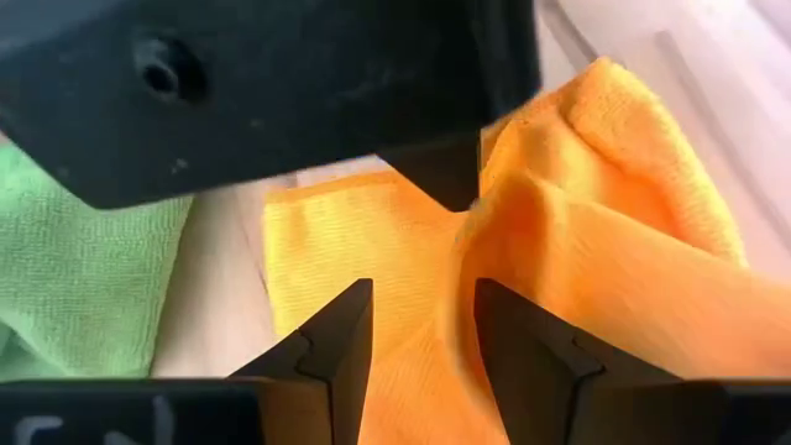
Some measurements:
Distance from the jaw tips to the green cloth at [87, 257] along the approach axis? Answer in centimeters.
5.0cm

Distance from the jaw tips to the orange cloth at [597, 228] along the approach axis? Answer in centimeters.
2.4cm

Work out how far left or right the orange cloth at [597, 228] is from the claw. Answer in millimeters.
right: 56mm

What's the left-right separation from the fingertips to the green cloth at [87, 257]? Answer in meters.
left: 0.134m

